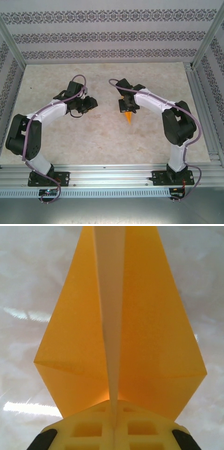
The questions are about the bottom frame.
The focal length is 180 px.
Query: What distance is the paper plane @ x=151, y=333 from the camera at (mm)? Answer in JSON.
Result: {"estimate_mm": 100}
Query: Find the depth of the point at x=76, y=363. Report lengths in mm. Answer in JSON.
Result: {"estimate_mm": 98}
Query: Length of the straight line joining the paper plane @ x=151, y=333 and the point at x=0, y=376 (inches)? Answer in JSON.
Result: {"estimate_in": 4.8}
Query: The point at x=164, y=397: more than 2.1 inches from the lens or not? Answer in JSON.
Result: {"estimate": true}
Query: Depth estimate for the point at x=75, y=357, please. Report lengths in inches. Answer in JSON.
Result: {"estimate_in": 3.9}
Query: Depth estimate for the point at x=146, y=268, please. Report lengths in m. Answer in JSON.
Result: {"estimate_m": 0.107}
